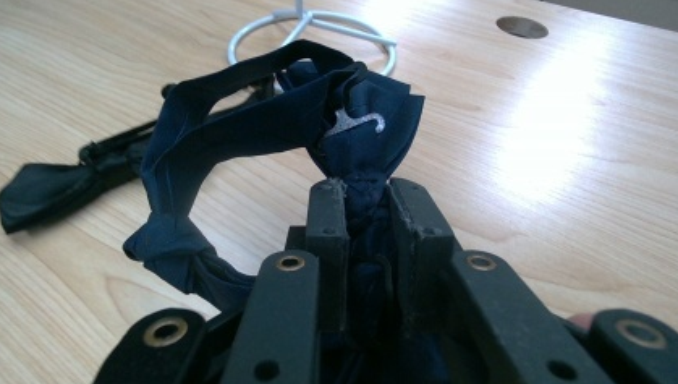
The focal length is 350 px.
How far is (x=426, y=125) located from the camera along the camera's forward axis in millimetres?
236

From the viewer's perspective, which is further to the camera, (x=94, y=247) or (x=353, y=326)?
(x=94, y=247)

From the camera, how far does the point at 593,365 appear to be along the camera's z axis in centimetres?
4.8

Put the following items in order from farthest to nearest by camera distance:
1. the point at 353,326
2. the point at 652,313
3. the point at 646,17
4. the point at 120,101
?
the point at 646,17, the point at 120,101, the point at 652,313, the point at 353,326

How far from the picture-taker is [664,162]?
22.3 centimetres

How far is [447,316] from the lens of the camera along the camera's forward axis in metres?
0.078

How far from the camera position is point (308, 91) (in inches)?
4.52

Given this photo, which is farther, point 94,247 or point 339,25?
point 339,25

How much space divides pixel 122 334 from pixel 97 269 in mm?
36

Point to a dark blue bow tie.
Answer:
[351, 119]

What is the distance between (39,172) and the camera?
17.6cm

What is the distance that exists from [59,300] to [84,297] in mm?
10

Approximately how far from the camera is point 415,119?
127 mm

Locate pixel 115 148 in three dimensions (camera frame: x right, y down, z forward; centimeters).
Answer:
(-11.6, -2.3, 18.2)

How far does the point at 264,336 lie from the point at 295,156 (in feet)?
0.536

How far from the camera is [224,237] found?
17.2cm

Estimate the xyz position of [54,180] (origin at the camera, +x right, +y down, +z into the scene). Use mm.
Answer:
(-141, -6, 173)

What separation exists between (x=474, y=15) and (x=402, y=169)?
24.6cm
